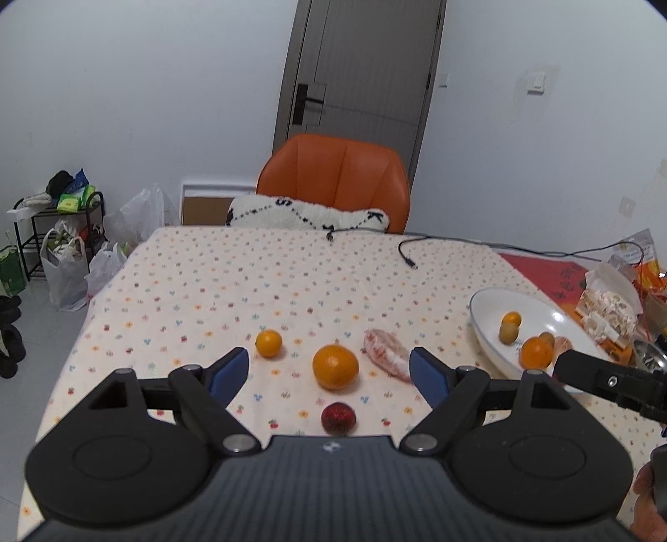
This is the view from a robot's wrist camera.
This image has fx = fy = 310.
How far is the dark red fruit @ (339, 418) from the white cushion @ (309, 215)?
Close to 733 mm.
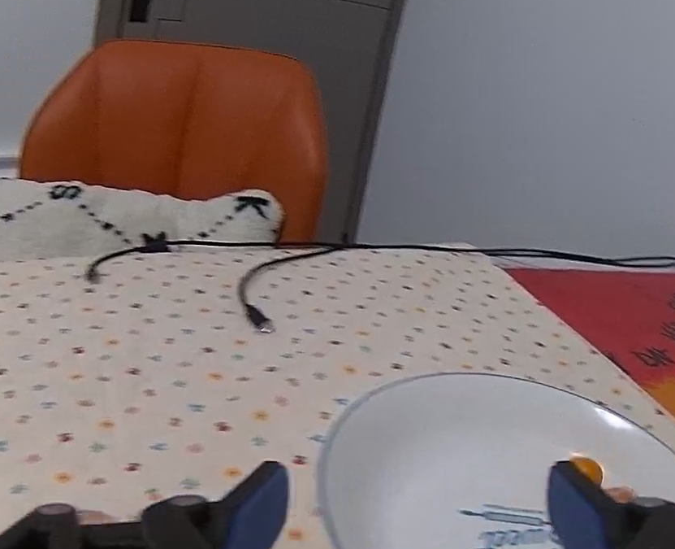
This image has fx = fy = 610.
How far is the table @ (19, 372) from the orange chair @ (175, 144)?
Close to 625 mm.
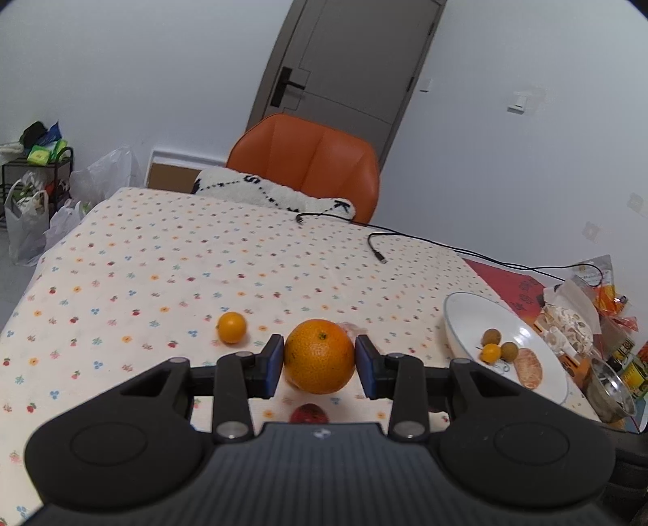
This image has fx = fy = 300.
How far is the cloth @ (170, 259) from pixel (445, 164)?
Close to 1387 mm.
